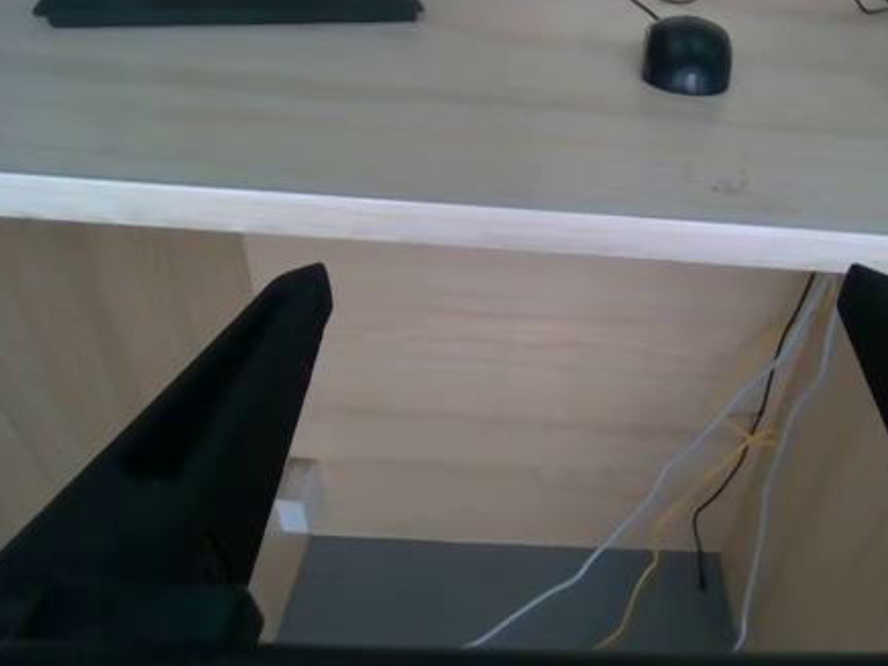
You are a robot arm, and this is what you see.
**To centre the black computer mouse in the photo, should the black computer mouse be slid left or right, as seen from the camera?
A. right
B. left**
B.

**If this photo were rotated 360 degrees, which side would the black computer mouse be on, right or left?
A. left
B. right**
B.

